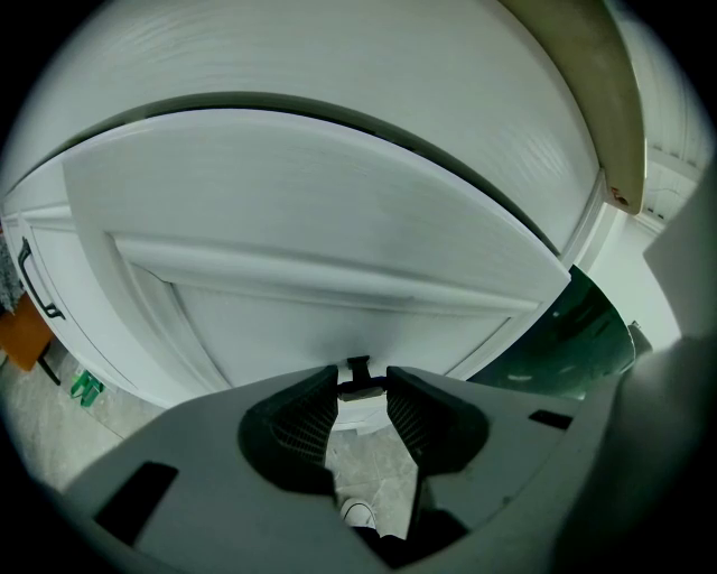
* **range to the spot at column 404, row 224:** 2.3 inches
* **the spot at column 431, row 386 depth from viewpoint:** 2.8 inches
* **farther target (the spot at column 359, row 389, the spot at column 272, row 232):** the spot at column 359, row 389
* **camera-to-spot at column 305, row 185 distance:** 1.8 inches
